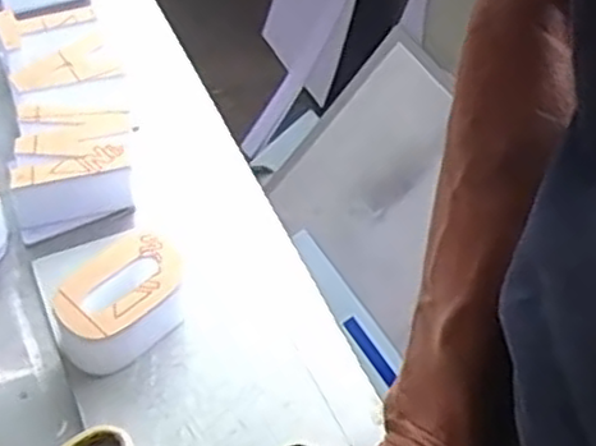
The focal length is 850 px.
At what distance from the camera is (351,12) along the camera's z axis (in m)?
1.659

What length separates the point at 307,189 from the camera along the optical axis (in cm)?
154.5

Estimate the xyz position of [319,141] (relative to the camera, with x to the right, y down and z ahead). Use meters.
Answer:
(0.037, -0.148, 1.529)

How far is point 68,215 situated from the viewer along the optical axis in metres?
0.603

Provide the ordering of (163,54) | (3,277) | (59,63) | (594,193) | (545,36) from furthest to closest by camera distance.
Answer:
(163,54)
(59,63)
(3,277)
(545,36)
(594,193)

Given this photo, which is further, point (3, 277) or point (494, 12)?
point (3, 277)

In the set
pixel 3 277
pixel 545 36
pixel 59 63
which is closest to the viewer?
pixel 545 36

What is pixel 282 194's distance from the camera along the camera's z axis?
1.545 m

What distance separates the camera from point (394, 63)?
4.917ft

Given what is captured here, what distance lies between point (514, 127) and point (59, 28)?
1.378 feet

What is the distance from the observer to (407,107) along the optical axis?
1.526 m

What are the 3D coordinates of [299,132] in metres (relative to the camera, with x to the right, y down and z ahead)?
(0.003, -0.180, 1.679)

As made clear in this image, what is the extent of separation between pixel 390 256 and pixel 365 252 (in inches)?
1.74

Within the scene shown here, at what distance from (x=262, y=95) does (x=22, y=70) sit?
131.0 centimetres

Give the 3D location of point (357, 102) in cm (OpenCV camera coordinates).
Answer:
(10.5, -21.5, 151.5)

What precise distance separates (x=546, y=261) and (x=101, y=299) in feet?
0.906

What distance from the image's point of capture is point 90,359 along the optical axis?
52.8cm

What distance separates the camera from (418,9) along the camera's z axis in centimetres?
146.1

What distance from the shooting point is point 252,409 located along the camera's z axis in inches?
20.36

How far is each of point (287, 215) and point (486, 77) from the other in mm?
1139

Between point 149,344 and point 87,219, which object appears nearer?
point 149,344

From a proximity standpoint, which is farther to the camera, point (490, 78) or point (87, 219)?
point (87, 219)

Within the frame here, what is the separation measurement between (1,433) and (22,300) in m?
0.094
